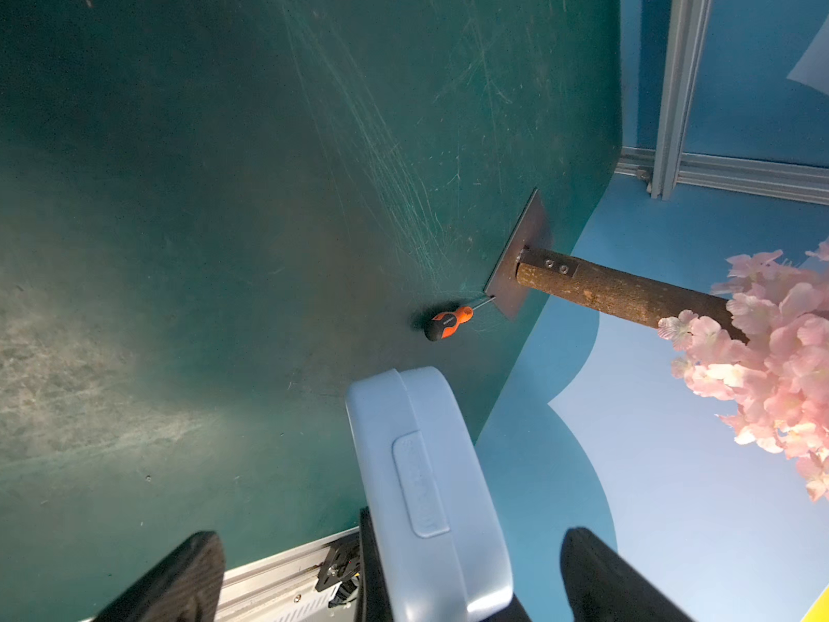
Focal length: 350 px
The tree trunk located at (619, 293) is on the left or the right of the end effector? right
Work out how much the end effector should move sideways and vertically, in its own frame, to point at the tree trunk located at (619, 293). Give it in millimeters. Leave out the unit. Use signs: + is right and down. (265, 57)
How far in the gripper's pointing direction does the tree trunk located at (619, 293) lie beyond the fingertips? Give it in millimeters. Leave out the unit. 322
